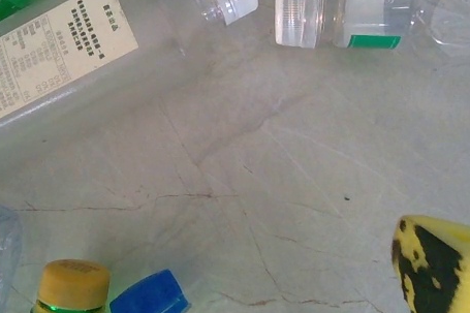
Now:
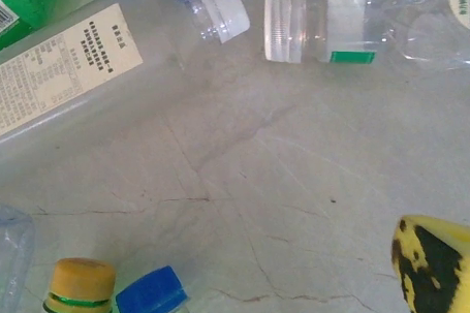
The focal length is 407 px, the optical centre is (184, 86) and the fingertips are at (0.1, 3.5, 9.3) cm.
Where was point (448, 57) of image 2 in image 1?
out of view
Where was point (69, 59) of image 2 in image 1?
[55, 43]
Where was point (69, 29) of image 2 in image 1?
[55, 9]
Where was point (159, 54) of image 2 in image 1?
[157, 37]
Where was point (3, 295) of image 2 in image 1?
out of view
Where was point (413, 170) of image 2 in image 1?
[435, 166]
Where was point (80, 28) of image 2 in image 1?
[67, 8]
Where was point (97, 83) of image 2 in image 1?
[87, 70]
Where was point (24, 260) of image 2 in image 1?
[11, 260]
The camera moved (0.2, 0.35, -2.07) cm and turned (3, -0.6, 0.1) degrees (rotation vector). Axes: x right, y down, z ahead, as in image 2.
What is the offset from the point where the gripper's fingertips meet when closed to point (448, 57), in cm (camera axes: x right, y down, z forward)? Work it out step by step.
Same point in image 1: out of view, so can't triangulate
Depth ~ 16.0 cm
Right of the camera = (x - centre x) * depth / focal length = (448 - 184) * 16.0 / 407 = 10.4 cm
Down from the camera = (y - centre y) * depth / focal length = (57 - 86) * 16.0 / 407 = -1.1 cm
From the fingertips = (right, down, depth) - fingertips = (10.4, -1.1, 16.0) - (0.1, 3.5, 9.3) = (10.3, -4.6, 6.7) cm
Would the fingertips close on that exact spot? no
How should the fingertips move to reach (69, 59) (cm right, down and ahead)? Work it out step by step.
Same point in image 1: (55, 43)
Lens distortion: small
With the camera's turn undone = (55, 43) rotated by (-3, 0.6, -0.1) degrees = (60, 65)
Parallax in x = 60 - 69 = -9 px, too small to triangulate
Depth ~ 18.9 cm
Right of the camera = (x - centre x) * depth / focal length = (69 - 184) * 18.9 / 407 = -5.3 cm
Down from the camera = (y - centre y) * depth / focal length = (59 - 86) * 18.9 / 407 = -1.3 cm
From the fingertips = (right, down, depth) - fingertips = (-5.3, -1.3, 18.9) - (0.1, 3.5, 9.3) = (-5.4, -4.8, 9.6) cm
Would the fingertips close on that exact spot? no
